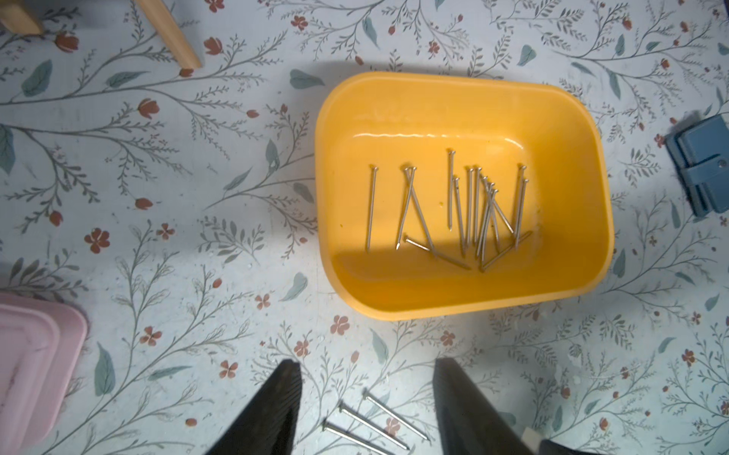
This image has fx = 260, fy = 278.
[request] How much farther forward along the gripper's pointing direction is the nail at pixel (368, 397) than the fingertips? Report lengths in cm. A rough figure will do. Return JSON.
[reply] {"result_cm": 7}
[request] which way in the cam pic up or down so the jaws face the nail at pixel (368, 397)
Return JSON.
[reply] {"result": "down"}
